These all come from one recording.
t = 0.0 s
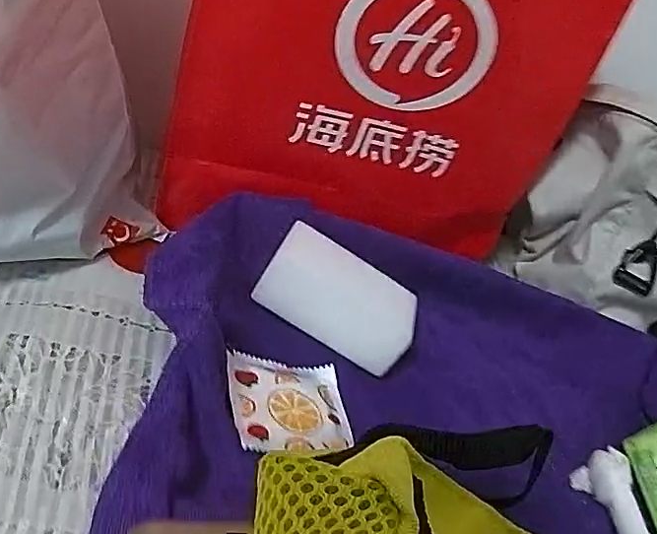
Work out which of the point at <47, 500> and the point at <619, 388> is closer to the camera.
The point at <47, 500> is nearer the lens.
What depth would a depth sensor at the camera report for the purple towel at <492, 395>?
35 centimetres.
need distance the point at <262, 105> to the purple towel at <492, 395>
About 21 centimetres, straight-line.
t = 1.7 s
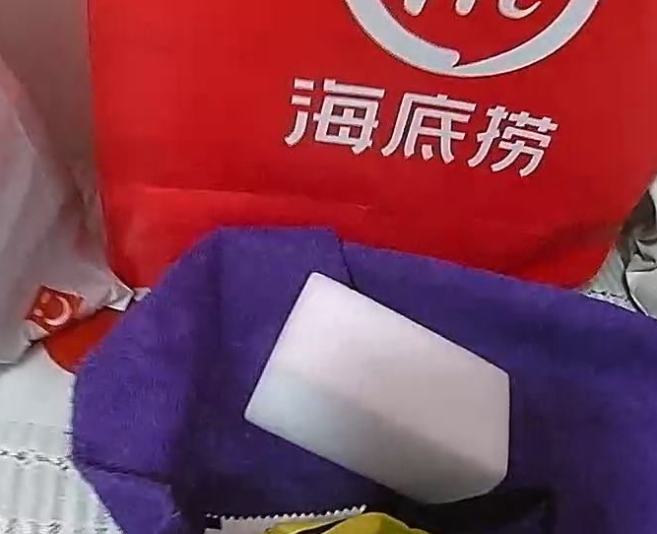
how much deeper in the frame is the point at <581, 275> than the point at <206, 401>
I'd say 10 centimetres.
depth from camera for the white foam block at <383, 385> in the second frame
Close to 18 centimetres.
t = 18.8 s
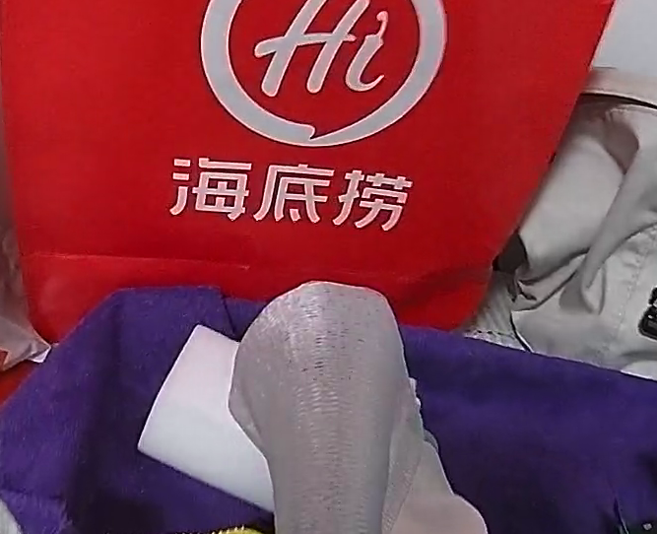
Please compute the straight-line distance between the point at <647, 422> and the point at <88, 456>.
Close to 28 centimetres.
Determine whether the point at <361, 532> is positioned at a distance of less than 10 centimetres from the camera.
Yes
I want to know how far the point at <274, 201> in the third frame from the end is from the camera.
Its depth is about 35 centimetres.
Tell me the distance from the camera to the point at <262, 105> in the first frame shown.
I'd estimate 32 centimetres.
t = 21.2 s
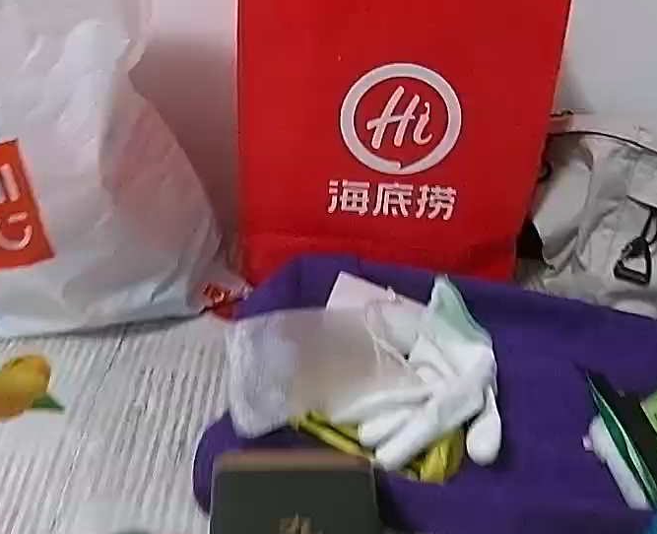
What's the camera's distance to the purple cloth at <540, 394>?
The purple cloth at <540, 394> sits about 42 centimetres away.
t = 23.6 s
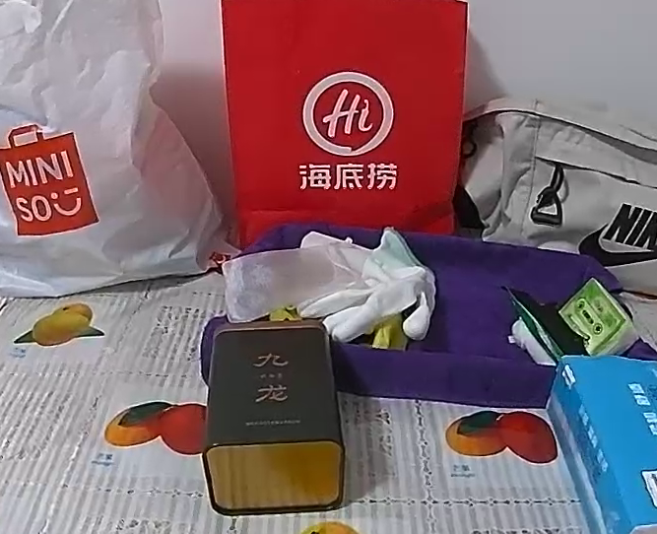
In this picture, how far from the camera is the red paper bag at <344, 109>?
I'd estimate 57 centimetres.
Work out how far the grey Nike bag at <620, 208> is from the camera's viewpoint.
It's roughly 57 centimetres from the lens.
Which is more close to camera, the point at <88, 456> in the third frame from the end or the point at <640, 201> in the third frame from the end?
The point at <88, 456> in the third frame from the end, it seems.
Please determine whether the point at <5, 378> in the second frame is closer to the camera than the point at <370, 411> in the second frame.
No
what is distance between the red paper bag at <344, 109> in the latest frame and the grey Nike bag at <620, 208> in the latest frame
They're about 29 centimetres apart.
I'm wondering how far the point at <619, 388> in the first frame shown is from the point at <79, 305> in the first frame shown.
I get 36 centimetres.
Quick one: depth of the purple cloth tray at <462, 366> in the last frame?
Looks like 43 centimetres.
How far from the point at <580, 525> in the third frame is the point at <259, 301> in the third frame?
Around 18 centimetres.
